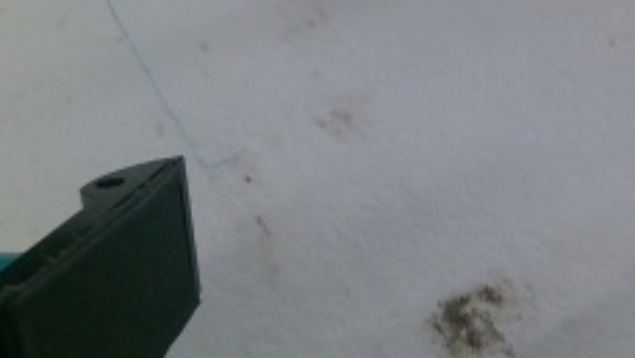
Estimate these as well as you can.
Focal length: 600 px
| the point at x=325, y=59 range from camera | 0.203 m |
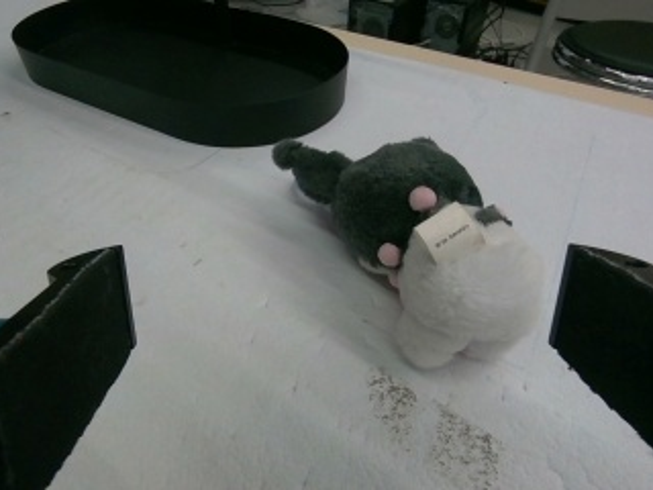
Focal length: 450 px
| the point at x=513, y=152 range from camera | 0.290 m |
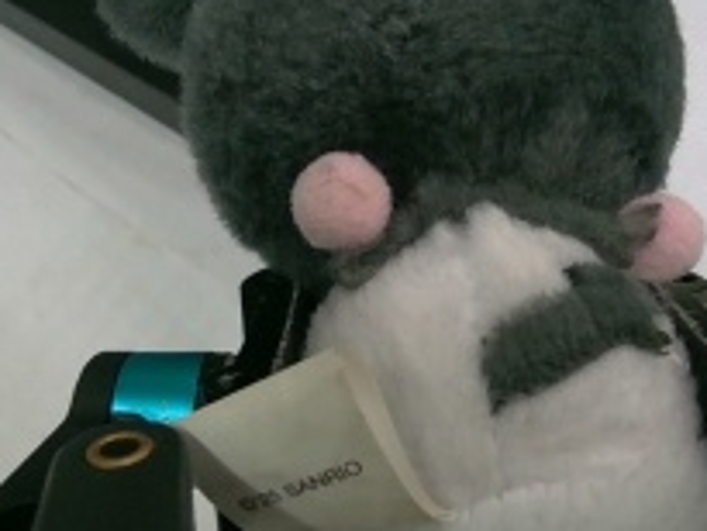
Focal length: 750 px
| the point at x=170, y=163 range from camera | 0.279 m |
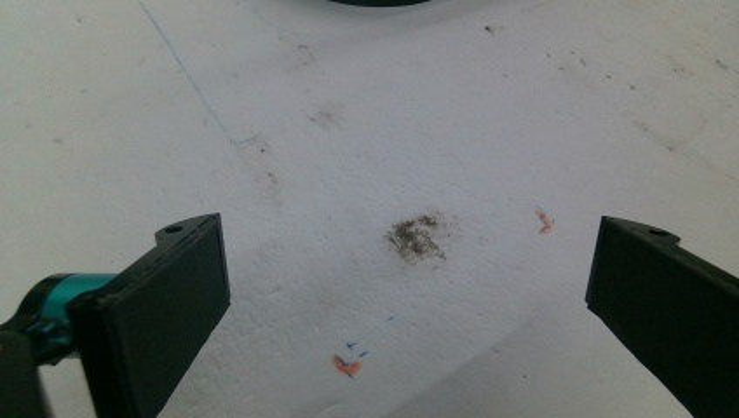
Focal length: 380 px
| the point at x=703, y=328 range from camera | 0.066 m |
